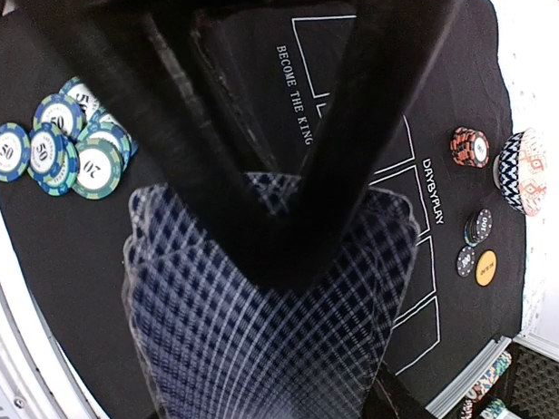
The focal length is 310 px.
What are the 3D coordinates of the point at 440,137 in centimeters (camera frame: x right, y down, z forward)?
(17.4, -7.8, 29.8)

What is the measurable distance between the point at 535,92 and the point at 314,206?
63.3 cm

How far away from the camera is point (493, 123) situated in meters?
0.339

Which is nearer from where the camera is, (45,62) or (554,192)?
(45,62)

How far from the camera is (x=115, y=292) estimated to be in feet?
0.631

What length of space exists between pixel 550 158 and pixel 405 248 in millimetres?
633

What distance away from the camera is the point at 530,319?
46.2 centimetres

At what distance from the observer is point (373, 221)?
5.6 centimetres

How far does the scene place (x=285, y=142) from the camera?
23.2 centimetres

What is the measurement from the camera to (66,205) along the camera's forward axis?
17.6 cm

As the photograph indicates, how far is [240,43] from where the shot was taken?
20.8cm

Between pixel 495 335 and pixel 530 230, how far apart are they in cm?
19.0

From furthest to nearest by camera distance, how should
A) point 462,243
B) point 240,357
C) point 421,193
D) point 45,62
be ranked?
1. point 462,243
2. point 421,193
3. point 45,62
4. point 240,357

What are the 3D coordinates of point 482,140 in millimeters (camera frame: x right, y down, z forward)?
(226, -77, 288)

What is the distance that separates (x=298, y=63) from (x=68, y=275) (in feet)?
0.773

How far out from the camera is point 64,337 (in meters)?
0.178

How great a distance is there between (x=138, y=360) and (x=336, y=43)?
30.6cm

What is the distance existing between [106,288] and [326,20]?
0.277 m

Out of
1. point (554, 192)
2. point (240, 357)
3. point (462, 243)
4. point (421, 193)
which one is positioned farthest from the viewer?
point (554, 192)

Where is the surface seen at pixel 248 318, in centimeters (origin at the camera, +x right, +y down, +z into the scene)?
(-0.6, 2.2, 6.1)

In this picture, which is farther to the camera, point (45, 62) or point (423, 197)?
point (423, 197)

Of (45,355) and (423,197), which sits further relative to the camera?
(423,197)

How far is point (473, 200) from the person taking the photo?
0.329 m
